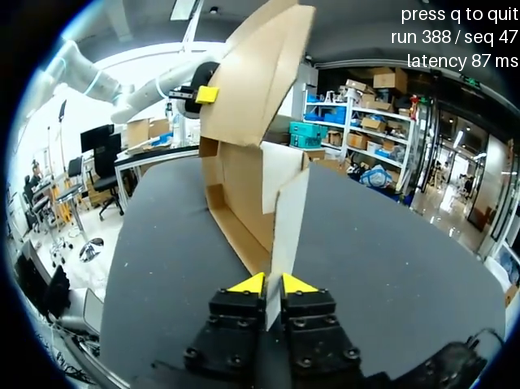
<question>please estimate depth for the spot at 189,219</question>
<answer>0.277 m</answer>
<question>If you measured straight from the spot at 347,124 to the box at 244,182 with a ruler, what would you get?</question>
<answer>2.961 m</answer>
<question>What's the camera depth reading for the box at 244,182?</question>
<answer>0.240 m</answer>
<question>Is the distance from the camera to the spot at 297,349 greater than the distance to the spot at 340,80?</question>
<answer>No</answer>
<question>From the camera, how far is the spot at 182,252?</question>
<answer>0.206 m</answer>
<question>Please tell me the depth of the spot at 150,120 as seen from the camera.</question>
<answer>1.262 m</answer>
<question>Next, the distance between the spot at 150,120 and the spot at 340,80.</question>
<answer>3.676 m</answer>
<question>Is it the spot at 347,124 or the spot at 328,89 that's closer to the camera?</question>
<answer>The spot at 347,124</answer>
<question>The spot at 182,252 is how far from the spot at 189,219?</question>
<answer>0.084 m</answer>
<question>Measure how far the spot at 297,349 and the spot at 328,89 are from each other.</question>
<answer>4.243 m</answer>
